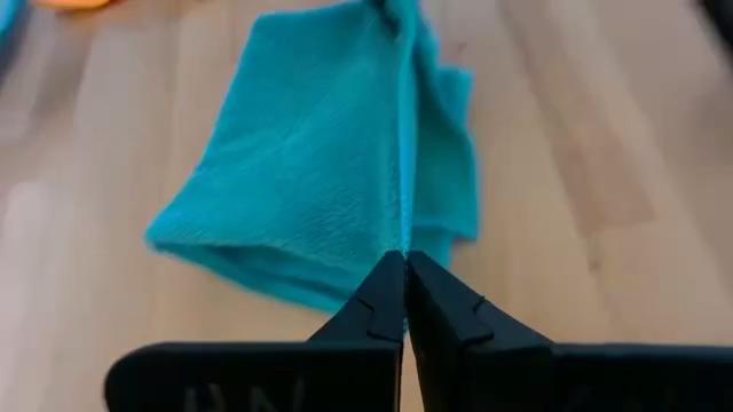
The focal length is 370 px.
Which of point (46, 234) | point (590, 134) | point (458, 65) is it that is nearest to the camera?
point (590, 134)

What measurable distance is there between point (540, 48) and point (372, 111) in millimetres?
106

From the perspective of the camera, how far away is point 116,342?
213 mm

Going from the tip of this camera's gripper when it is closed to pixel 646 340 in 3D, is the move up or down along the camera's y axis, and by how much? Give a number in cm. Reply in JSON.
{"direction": "down", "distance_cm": 3.5}

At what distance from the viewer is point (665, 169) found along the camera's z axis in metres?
0.17

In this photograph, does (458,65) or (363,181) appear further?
(458,65)

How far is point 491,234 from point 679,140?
99mm

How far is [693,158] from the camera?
171 millimetres

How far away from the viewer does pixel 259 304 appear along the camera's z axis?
199mm

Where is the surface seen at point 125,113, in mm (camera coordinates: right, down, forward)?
(-186, -73, 279)

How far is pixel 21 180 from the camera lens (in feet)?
0.93

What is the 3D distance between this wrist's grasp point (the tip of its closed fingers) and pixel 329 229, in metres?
0.08

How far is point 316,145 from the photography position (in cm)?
19.8

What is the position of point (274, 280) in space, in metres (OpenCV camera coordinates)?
(-0.051, 0.038, 0.198)

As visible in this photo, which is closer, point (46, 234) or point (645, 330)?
point (645, 330)

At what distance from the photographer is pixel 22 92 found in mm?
321

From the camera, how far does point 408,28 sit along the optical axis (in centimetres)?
18.0

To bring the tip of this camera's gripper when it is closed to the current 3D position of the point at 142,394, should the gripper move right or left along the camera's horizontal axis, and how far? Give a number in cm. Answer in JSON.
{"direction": "left", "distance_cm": 3.2}

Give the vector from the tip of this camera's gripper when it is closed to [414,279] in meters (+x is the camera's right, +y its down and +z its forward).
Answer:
(0.001, -0.002, -0.021)

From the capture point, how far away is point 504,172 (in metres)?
0.19

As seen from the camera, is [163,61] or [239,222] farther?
[163,61]

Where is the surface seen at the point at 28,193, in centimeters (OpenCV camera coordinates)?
(-25.6, -1.2, 27.5)

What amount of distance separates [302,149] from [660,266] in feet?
0.58

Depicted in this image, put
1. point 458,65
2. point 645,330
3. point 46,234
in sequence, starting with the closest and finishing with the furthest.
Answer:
1. point 645,330
2. point 458,65
3. point 46,234

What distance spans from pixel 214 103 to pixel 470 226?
0.20 meters

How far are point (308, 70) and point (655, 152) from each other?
0.619 feet

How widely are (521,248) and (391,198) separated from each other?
6.7 centimetres
